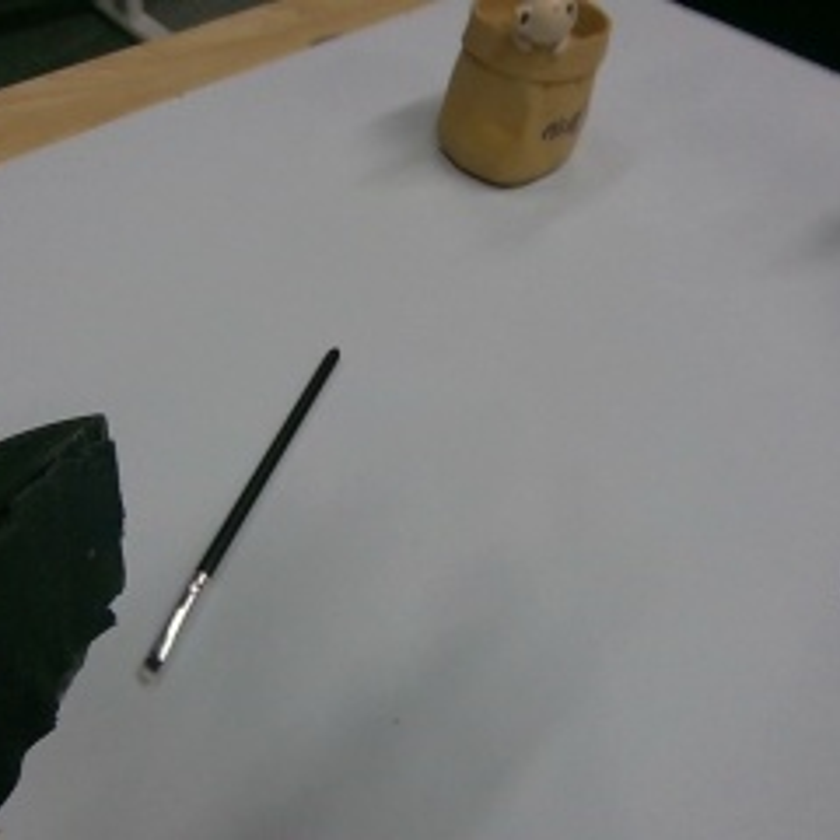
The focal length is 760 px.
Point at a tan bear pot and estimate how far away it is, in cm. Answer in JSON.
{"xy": [512, 113], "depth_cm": 38.6}
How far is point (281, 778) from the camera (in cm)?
21.5
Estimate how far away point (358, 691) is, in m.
0.234
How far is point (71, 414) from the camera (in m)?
0.285
